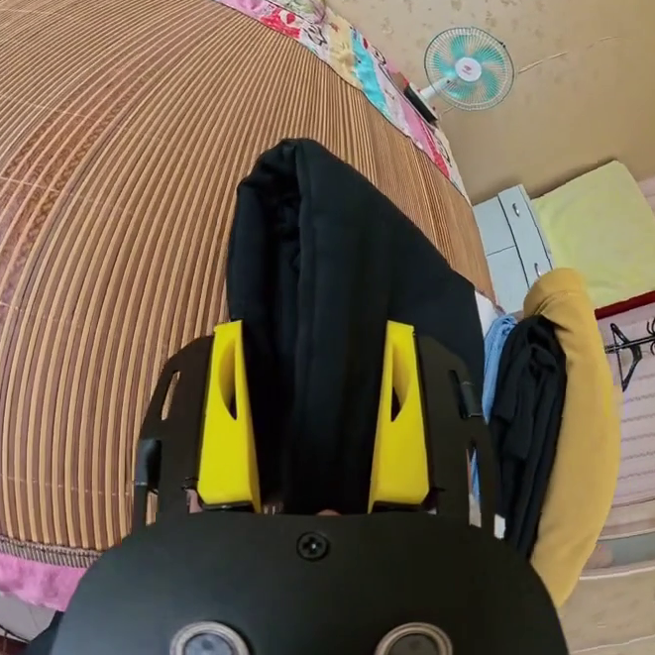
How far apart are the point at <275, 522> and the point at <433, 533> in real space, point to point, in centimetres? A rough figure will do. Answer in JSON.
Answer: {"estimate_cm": 3}
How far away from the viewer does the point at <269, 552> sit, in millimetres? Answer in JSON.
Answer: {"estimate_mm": 42}
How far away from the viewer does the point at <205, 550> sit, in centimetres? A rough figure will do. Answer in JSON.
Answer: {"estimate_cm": 4}
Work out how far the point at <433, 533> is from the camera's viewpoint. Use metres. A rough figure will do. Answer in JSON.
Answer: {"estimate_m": 0.05}
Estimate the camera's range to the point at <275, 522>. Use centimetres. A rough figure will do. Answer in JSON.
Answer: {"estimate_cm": 5}
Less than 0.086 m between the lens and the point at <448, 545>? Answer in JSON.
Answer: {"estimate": true}
